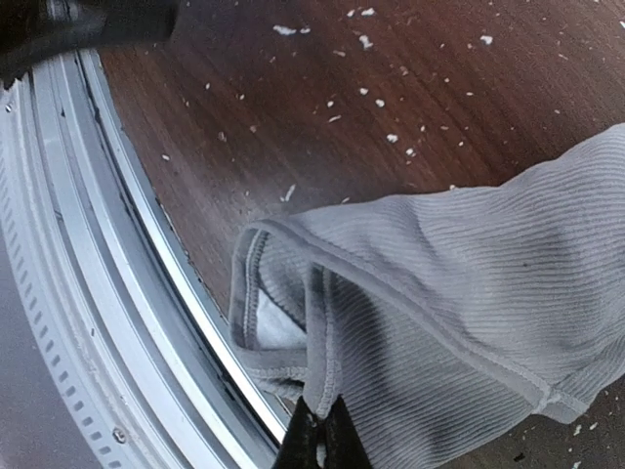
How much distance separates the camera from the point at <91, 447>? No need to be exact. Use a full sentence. Measured from the camera, the point at <91, 447> is 156 mm away.
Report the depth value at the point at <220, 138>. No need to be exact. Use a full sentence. In camera coordinates, the point at <220, 138> has a depth of 134 mm.
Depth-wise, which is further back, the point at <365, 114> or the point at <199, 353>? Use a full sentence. Comparing how far the point at <365, 114> and the point at <199, 353> are from the camera, the farther is the point at <199, 353>.
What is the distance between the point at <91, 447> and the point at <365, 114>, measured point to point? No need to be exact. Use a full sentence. Measured point to point, the point at <91, 447> and the point at <365, 114> are 259 mm apart.
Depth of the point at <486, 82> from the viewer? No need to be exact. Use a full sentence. Measured from the camera, the point at <486, 82> is 106 mm away.
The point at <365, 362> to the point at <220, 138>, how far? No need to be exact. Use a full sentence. Between the point at <365, 362> and the point at <220, 138>, the distance is 105 mm.
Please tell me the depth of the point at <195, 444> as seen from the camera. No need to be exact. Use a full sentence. Seen from the camera, the point at <195, 444> lies at a depth of 136 mm.
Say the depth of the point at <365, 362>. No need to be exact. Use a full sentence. The camera sees the point at <365, 362> at a depth of 89 mm.
